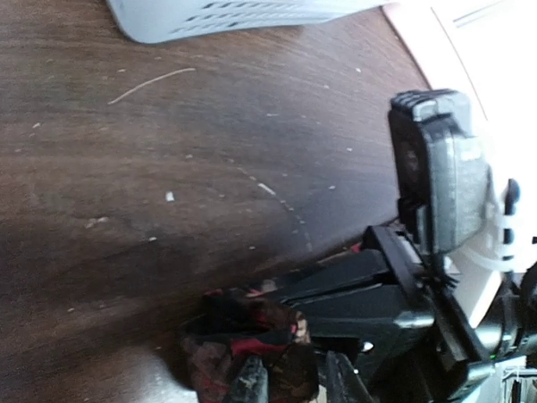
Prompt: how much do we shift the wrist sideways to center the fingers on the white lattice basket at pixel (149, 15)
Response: left: 0.065m

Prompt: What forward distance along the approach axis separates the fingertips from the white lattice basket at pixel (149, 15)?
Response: ~0.064m

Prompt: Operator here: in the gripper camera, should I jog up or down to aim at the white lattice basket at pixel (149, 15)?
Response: up

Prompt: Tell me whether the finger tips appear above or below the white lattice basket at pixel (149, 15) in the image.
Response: below

